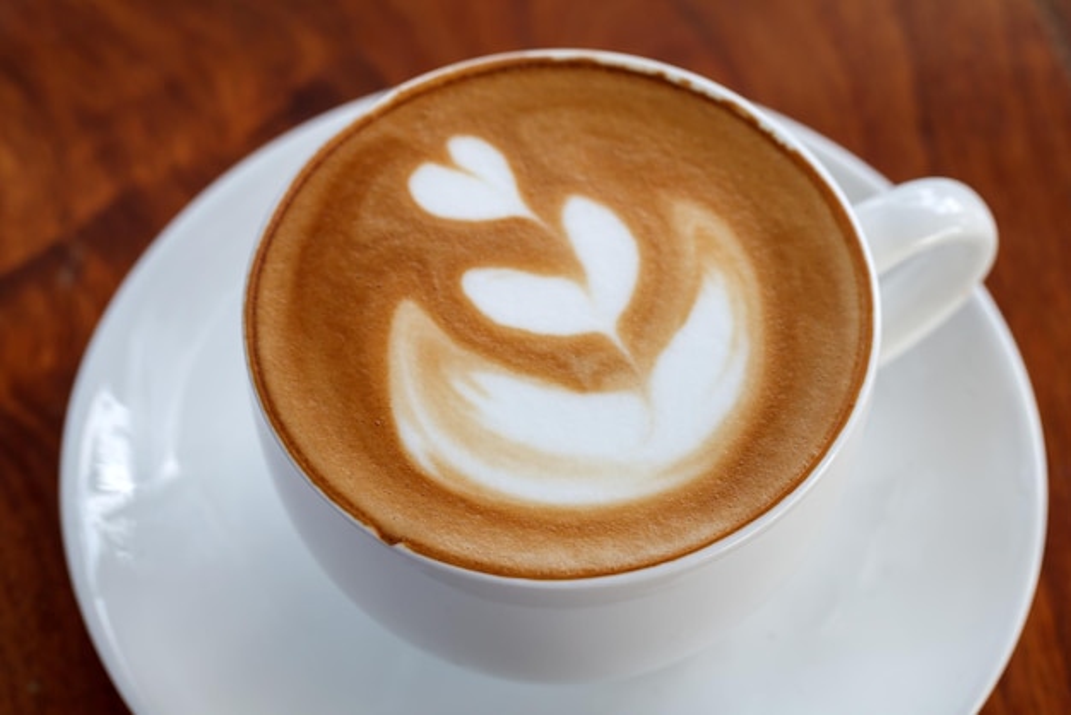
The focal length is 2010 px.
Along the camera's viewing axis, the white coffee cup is 29.0 centimetres out.
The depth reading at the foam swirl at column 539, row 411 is 30.1 centimetres.
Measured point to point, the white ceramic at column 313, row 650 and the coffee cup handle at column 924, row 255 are 11.9 centimetres apart.
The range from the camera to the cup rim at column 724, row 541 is 28.5 centimetres.
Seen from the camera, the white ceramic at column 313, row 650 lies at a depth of 32.1 centimetres.
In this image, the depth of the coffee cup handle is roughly 33.3 centimetres.
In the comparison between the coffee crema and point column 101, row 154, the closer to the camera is the coffee crema.
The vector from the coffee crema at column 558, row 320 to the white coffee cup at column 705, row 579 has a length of 4.8 centimetres.
